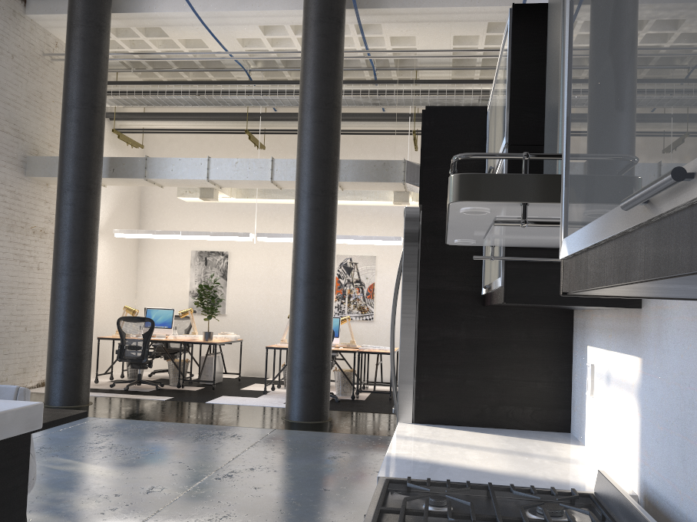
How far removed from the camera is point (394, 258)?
40.8ft

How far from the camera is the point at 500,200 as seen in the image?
1.11 metres

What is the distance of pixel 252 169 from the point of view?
30.0 feet

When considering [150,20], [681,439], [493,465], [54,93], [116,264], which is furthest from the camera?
[116,264]

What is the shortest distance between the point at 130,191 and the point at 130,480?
8638 mm

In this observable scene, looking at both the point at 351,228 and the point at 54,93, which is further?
the point at 351,228

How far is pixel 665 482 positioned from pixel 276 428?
20.3ft

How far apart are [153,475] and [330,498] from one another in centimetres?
144

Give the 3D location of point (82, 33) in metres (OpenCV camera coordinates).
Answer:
(-3.34, -2.86, 8.66)

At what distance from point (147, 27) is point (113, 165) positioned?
2071 mm

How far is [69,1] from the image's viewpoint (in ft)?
28.8

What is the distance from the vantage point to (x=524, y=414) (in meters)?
2.67

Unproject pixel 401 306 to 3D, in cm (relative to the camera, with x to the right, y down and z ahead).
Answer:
(22, 19, 277)

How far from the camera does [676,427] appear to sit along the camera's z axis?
58.1 inches

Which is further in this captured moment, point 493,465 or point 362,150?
point 362,150

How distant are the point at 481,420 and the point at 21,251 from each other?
336 inches

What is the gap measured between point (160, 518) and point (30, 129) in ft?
23.9

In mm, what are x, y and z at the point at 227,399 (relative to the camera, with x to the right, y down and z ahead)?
(-1690, 1943, 9476)

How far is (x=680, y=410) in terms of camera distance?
4.78 ft

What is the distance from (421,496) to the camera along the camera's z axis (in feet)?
5.30

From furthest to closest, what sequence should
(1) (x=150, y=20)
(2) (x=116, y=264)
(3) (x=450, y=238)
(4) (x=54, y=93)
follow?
(2) (x=116, y=264)
(4) (x=54, y=93)
(1) (x=150, y=20)
(3) (x=450, y=238)

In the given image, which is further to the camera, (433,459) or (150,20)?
(150,20)

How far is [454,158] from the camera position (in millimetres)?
1145
